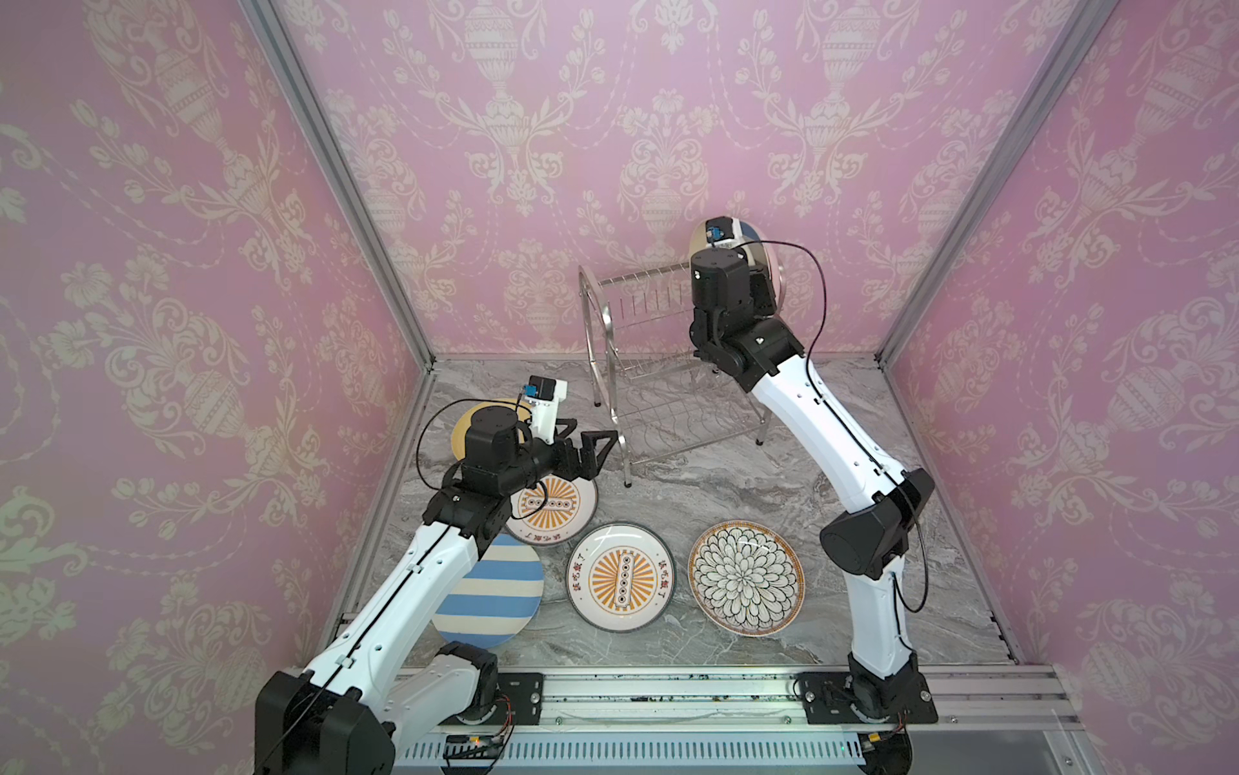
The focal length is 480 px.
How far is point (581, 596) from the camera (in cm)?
84.6
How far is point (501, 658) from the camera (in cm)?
79.7
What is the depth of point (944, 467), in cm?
105.5
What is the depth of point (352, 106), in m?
0.823
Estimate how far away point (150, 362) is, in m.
0.562
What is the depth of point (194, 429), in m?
0.620
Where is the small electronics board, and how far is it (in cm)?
(457, 745), 74.6 cm
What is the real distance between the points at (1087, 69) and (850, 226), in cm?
38.3
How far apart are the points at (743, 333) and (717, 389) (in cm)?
60.3
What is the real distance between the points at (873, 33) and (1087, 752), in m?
1.131
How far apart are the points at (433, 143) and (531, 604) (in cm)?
84.6
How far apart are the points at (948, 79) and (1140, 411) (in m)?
0.582
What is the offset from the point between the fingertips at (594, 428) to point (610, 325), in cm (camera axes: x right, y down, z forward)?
2.5, -16.3, -0.5
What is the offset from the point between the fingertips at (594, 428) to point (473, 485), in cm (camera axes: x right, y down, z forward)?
-14.0, 6.3, -16.2
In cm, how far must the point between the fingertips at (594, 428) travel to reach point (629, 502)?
27.5
